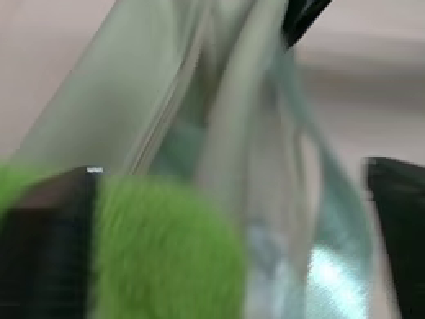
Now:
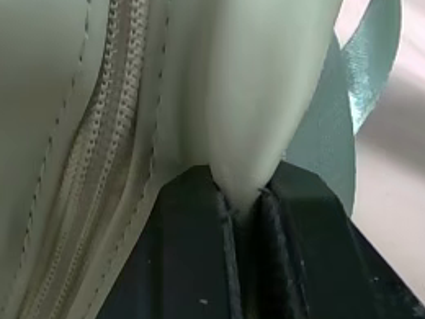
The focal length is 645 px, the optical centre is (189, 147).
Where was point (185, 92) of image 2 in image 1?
out of view
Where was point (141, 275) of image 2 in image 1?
on the gripper
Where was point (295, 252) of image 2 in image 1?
on the gripper
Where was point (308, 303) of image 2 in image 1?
on the gripper
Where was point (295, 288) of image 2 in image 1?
on the gripper
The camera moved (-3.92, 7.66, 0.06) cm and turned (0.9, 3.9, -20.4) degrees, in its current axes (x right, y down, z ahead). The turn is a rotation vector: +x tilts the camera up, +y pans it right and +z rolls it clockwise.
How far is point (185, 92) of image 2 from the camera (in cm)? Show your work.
In image 1: out of view, so can't triangulate
Estimated depth ≈ 9.2 cm
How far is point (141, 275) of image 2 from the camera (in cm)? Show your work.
In image 1: it moves with the camera, so can't triangulate
Estimated depth ≈ 6.7 cm
